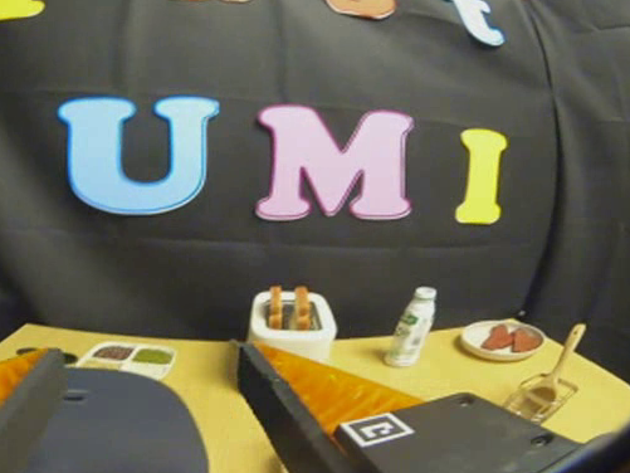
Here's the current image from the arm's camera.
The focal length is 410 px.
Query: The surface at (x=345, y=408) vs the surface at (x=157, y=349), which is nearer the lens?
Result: The surface at (x=345, y=408).
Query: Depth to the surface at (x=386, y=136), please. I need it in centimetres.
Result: Approximately 89.1 cm.
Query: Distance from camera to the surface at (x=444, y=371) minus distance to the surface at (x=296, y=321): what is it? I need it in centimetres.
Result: Approximately 9.5 cm.
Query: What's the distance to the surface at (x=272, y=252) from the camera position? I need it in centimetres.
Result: Approximately 87.5 cm.
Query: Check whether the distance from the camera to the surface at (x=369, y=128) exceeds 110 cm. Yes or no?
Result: No.
